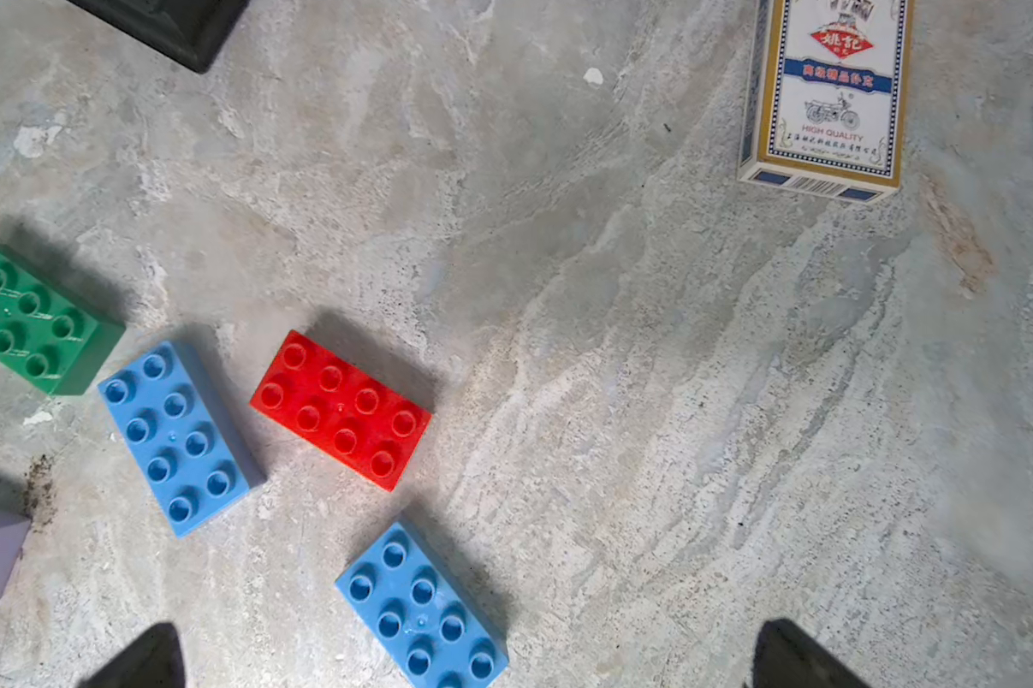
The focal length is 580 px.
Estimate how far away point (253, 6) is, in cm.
25.7
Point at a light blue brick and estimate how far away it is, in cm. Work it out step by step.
Location: (184, 441)
Opposite edges: (138, 360), (222, 510)
Span in the image = sqrt((222 - 138)^2 + (510 - 360)^2) = 172 px
True span: about 6.1 cm
Depth = focal length * true span / span in the image = 580 * 6.1 / 172 = 20.6 cm
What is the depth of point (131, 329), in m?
0.239
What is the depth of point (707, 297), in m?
0.243
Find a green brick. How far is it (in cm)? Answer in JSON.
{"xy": [47, 335], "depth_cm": 22.1}
